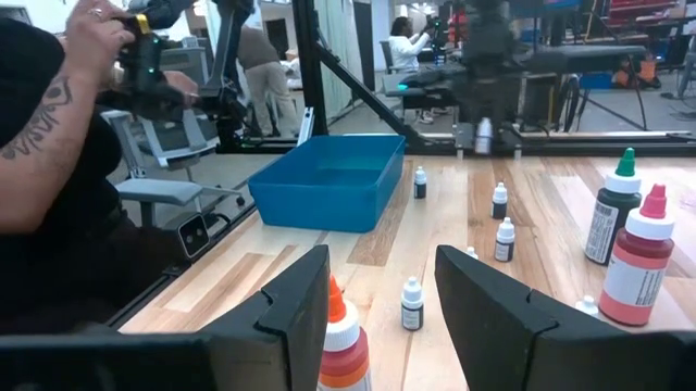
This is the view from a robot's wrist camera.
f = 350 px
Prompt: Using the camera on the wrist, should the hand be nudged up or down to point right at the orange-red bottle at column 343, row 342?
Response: down

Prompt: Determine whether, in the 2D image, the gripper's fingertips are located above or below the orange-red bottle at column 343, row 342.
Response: above

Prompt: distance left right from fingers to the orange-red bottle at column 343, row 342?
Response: left: 0.013 metres

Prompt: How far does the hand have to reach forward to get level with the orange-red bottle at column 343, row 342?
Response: 0.057 metres

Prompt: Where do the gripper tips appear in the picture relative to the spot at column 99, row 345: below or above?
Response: above

